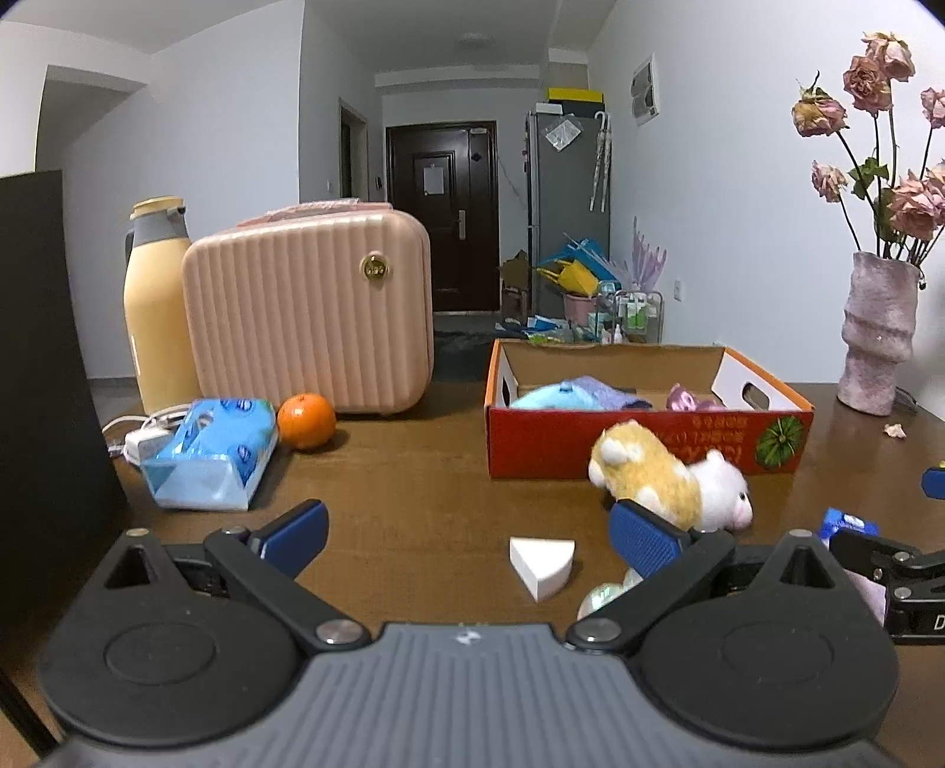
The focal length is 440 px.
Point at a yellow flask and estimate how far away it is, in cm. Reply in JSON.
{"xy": [156, 306], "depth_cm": 46.7}
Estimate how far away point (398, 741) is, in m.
0.04
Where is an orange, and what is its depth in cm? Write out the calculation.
Position in the image: (305, 421)
Edge pixels: (302, 393), (311, 450)
Size in pixels = √((311 - 302)² + (450 - 393)²) = 58 px
Actual size ≈ 6.0 cm
Distance = focal length · actual size / size in pixels = 440 · 6.0 / 58 = 45.5 cm
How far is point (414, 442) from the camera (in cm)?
45.8
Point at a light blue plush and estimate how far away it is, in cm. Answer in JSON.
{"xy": [554, 397], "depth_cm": 36.2}
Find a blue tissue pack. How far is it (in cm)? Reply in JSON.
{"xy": [213, 451], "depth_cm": 32.4}
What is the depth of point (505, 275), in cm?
440.2
